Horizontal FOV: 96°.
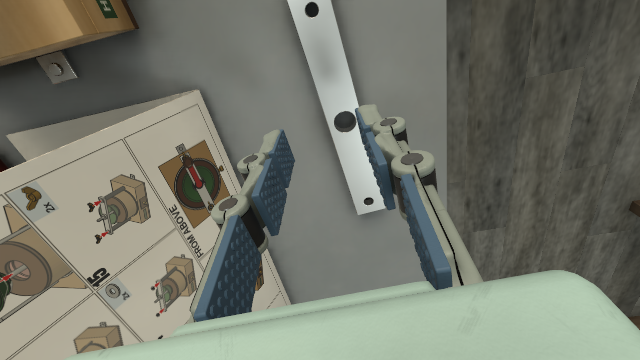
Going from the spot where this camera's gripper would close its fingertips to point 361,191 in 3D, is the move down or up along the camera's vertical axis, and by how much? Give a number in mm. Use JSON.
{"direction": "down", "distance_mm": 29}

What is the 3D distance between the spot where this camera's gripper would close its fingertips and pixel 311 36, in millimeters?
102

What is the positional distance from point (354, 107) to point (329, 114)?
0.071ft

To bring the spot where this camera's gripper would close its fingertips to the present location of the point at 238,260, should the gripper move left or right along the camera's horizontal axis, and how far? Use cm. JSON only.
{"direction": "left", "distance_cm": 3.1}

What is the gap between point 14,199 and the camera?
0.516 ft

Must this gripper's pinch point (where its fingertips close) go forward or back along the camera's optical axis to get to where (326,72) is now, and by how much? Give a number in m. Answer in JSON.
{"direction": "forward", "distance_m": 0.061}

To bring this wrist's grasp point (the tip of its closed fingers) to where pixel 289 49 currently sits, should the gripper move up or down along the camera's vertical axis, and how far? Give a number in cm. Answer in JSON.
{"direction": "up", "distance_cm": 8.6}

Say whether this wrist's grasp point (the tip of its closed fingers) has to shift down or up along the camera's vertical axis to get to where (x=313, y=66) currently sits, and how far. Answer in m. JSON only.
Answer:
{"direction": "up", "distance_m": 0.072}

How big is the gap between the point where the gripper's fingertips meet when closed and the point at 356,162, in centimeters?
10.7

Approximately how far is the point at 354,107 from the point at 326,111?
0.02 metres

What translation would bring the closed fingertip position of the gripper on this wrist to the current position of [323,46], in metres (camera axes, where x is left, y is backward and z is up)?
(-0.001, -0.052, 0.084)

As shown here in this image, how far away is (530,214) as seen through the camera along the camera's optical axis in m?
1.31

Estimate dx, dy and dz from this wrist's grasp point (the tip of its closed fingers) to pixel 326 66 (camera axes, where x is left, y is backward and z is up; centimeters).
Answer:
(-0.3, -5.9, 7.2)

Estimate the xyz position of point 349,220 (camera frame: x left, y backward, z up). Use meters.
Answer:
(-0.032, -0.320, -0.044)

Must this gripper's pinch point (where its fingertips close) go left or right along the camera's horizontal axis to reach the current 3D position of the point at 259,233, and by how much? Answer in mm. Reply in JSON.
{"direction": "left", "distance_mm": 28}

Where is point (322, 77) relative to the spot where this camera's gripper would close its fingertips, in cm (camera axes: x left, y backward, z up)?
(0.0, -6.3, 6.5)

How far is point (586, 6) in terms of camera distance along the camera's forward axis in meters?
0.90

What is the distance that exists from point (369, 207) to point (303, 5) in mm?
188

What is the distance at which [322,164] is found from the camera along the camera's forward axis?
11.20 inches

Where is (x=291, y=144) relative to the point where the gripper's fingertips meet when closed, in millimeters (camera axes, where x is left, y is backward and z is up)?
(29, -104, 16)
